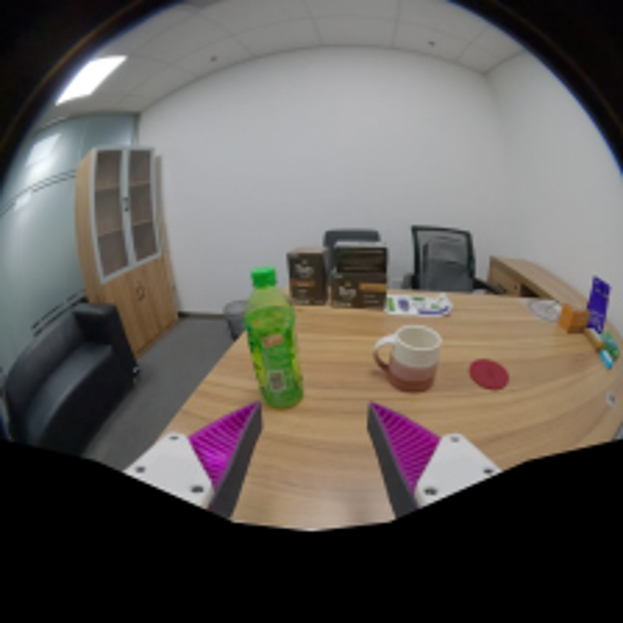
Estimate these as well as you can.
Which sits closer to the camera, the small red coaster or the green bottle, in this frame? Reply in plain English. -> The green bottle, it seems.
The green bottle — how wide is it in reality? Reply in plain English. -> roughly 5.4 centimetres
